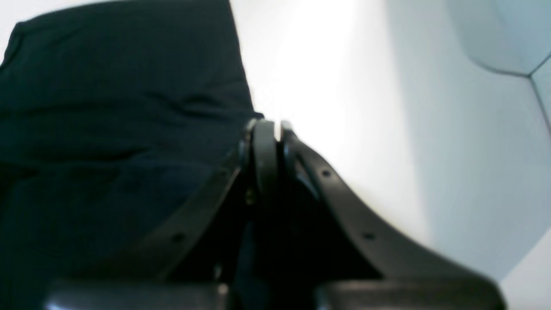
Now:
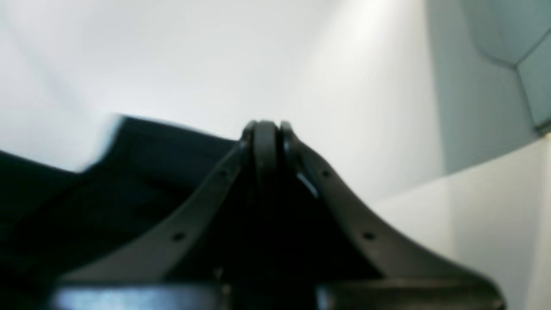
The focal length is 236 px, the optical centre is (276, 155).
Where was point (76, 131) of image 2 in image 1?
out of view
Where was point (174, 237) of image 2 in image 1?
on the gripper
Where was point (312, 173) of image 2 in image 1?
on the gripper
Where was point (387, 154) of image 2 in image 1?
hidden
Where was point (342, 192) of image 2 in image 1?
on the gripper
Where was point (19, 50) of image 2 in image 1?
out of view
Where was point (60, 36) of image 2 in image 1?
out of view
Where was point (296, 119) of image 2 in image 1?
hidden
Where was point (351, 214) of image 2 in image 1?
on the gripper
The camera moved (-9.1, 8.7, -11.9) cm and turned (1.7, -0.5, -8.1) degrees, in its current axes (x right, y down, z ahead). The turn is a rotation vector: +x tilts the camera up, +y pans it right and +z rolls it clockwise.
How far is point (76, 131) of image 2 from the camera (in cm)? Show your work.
In image 1: out of view, so can't triangulate
Estimated depth ≈ 22.0 cm
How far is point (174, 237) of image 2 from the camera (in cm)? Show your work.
In image 1: it moves with the camera, so can't triangulate
Estimated depth ≈ 5.7 cm
